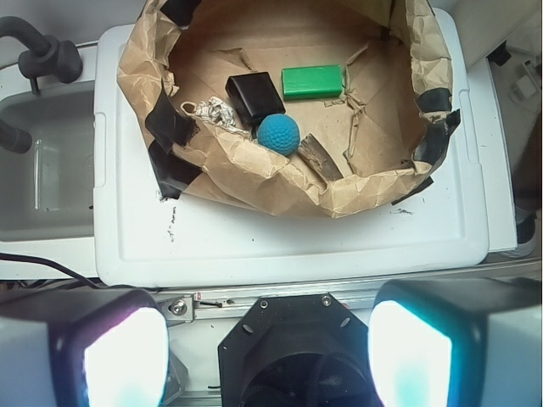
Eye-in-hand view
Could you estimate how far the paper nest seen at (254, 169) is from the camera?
It's about 18.7 centimetres away.
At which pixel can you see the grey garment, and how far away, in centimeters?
I can't answer that: there isn't a grey garment in the photo.
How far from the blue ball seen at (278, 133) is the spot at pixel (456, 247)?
Best guess: 22.3 centimetres.
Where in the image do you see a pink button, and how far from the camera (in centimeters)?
I'd need a view that shows the pink button, and this one doesn't.
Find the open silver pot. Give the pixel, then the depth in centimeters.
I'd need a view that shows the open silver pot, and this one doesn't.
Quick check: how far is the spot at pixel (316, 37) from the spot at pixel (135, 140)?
Roughly 23.0 centimetres.
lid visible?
yes
